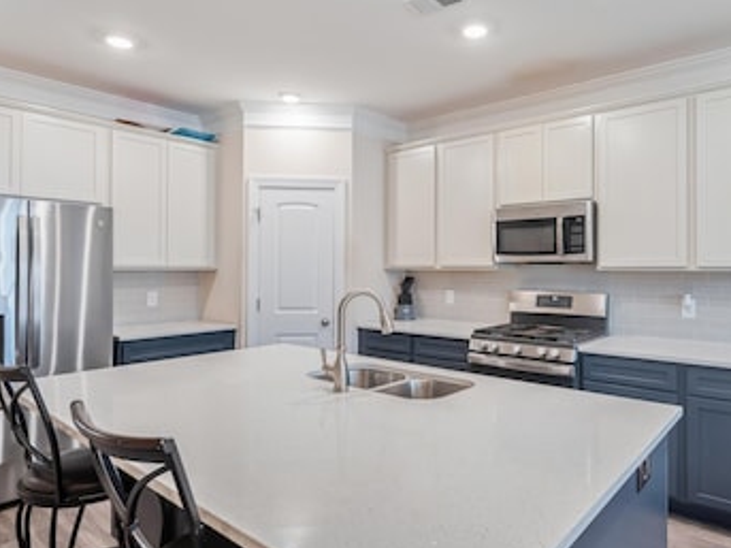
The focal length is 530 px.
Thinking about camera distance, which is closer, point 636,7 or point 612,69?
point 636,7

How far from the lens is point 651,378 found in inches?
108

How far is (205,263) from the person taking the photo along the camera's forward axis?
14.7 ft

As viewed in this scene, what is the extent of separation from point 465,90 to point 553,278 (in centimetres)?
153

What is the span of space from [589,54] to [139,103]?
10.9ft

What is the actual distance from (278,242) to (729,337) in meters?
3.20

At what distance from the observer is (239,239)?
168 inches

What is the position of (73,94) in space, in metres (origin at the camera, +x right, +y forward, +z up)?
(-2.01, 4.06, 1.27)

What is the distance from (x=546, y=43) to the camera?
9.61 feet

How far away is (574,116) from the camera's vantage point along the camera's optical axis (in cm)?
337

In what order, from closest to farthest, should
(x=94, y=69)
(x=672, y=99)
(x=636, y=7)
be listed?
(x=636, y=7)
(x=672, y=99)
(x=94, y=69)

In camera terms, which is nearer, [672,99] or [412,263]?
[672,99]

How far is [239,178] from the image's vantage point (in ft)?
14.1

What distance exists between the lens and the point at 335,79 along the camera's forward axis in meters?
3.71

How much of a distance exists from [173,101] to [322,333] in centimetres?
214

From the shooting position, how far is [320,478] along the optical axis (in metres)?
1.24

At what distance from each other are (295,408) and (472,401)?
0.60m

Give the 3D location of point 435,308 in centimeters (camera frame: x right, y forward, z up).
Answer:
(65, 466, -30)

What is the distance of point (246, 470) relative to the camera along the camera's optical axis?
131cm

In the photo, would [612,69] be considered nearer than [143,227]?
Yes

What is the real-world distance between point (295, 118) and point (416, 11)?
1824 millimetres

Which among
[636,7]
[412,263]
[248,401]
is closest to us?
[248,401]

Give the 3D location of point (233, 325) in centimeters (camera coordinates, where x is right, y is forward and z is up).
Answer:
(-98, 432, -39)
